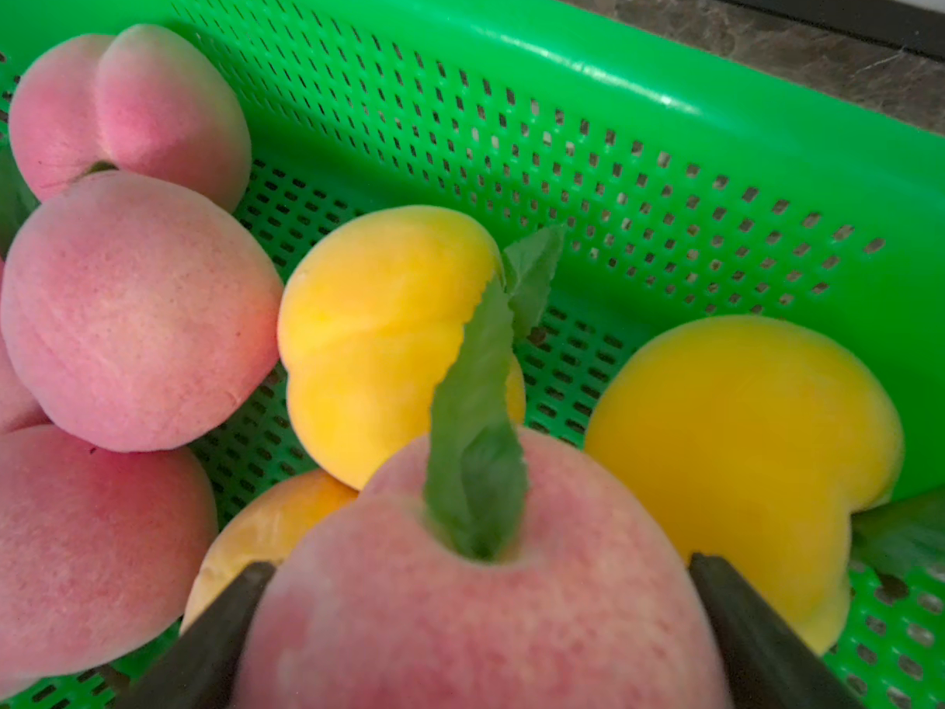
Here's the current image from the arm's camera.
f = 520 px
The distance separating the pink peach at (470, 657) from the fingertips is 1.5 inches.
